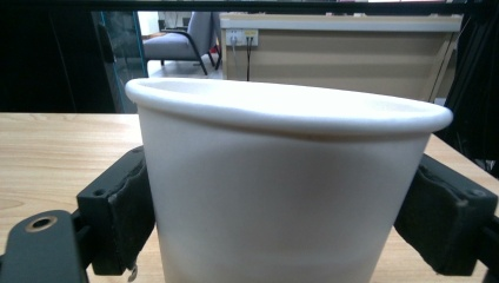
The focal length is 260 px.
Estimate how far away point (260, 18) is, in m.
1.307
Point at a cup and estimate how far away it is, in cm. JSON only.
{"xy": [283, 162], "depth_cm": 4.9}
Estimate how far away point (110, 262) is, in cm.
6.7
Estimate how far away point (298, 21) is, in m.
1.309
